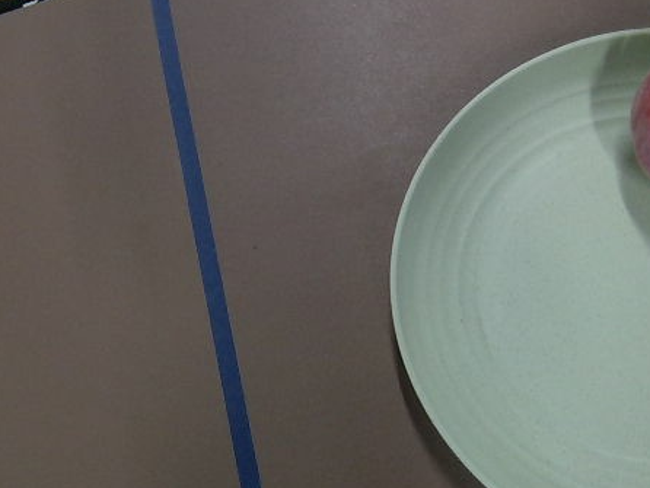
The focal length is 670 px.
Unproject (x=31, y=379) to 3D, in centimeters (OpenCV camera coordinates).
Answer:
(-15.3, 7.1, 33.9)

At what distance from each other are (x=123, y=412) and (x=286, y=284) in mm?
105

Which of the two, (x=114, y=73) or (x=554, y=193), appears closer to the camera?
(x=554, y=193)

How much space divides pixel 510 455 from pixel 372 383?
0.223 ft

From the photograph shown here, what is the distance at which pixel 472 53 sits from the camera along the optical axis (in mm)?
345

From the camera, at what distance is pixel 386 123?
34.3 cm

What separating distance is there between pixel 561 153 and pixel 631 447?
134mm

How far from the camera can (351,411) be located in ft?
1.05

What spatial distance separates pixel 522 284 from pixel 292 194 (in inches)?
4.67

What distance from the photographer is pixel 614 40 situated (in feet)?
1.01

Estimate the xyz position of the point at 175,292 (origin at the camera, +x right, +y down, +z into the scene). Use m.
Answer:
(-0.076, 0.025, 0.339)

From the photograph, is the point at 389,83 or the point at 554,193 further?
the point at 389,83

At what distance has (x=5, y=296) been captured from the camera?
348 millimetres

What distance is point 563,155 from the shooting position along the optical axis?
32.4 centimetres

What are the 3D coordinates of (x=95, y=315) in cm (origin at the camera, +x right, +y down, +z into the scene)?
(-11.9, 3.7, 34.1)

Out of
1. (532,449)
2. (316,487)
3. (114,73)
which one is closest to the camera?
(532,449)

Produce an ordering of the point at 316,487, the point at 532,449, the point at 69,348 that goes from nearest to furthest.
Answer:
the point at 532,449
the point at 316,487
the point at 69,348

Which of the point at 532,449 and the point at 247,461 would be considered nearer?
the point at 532,449

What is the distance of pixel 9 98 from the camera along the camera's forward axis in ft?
1.21

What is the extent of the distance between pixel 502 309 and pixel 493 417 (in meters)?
0.05

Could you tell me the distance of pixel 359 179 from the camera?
34.0 centimetres

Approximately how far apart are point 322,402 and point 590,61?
20.0 cm

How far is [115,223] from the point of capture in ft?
1.15
